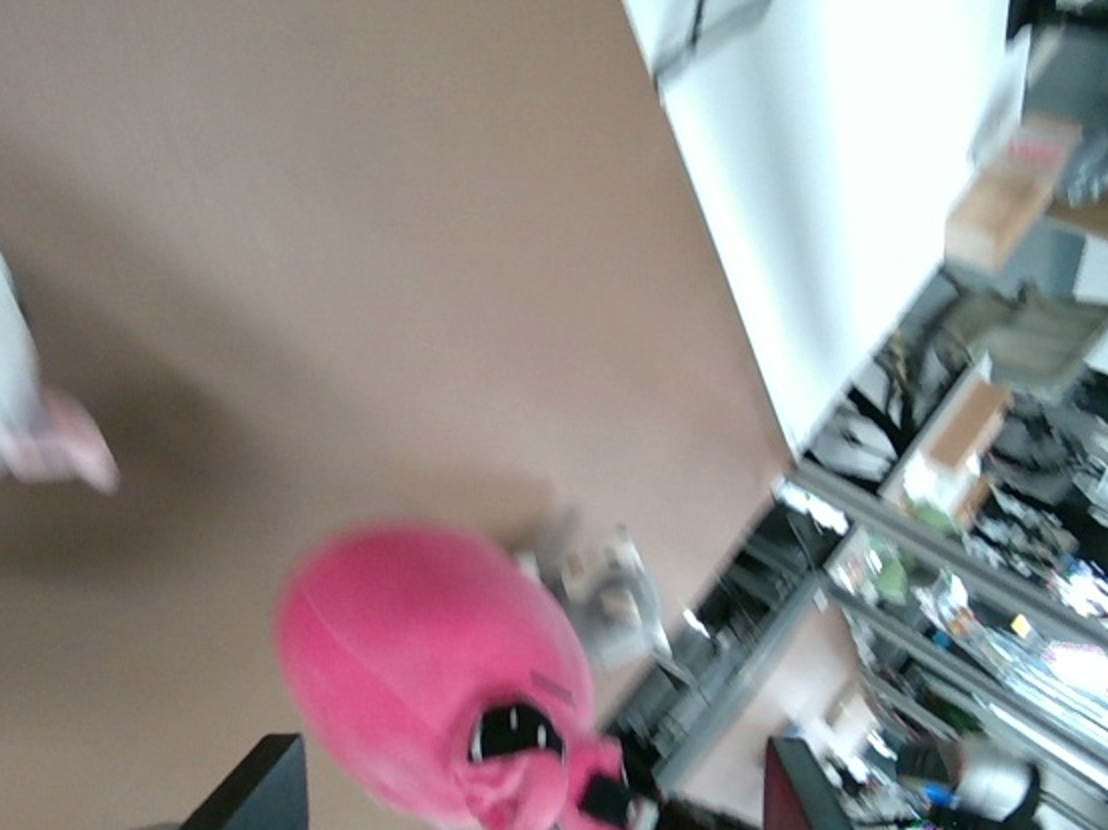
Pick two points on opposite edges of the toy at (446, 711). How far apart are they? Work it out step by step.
Physical span ≈ 13.7 cm
Endpoints: (328, 753), (585, 664)
Span in pixels = √((585 − 328)² + (753 − 664)²) = 272 px
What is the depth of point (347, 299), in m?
0.533
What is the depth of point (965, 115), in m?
1.092
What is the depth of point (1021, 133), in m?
1.211
